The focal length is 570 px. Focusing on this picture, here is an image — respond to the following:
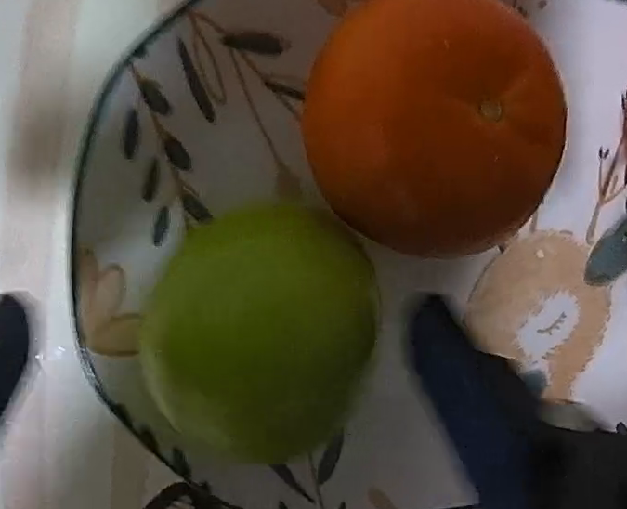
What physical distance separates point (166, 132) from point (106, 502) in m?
0.125

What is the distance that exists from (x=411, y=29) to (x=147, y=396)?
107 mm

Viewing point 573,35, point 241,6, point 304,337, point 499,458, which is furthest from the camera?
point 573,35

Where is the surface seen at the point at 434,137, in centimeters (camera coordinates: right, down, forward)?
(2.4, -2.2, 10.9)

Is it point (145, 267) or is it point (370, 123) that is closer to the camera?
point (370, 123)

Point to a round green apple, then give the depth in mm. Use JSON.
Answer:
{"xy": [261, 332], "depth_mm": 101}

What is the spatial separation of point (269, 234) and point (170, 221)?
0.045 meters

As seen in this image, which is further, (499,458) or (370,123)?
(370,123)

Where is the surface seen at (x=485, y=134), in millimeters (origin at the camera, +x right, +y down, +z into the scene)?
(35, -23, 109)

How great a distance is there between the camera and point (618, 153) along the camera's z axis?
17.6cm

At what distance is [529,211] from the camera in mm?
124

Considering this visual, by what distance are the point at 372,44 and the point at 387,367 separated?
98 millimetres

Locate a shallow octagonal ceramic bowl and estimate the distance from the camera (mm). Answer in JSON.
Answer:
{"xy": [122, 90], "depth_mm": 121}

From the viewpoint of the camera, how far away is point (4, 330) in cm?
8.4

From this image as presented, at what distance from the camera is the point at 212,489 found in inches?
5.68

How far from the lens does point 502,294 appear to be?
17.5 cm

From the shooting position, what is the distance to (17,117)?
0.465 ft

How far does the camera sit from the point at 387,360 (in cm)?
17.0

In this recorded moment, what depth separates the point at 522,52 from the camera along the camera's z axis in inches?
4.31
